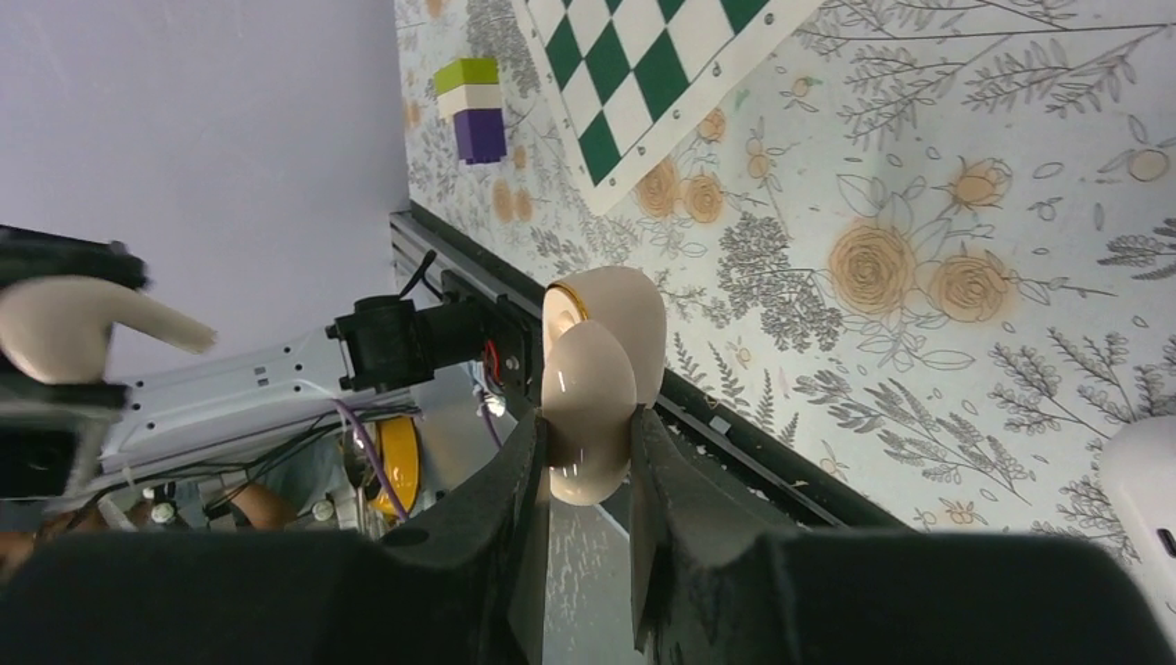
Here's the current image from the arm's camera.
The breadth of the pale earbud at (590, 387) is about twenty-one millimetres.
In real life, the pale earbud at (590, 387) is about forty-six millimetres long.
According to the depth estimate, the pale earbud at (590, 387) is one hundred thirty-five millimetres from the camera.
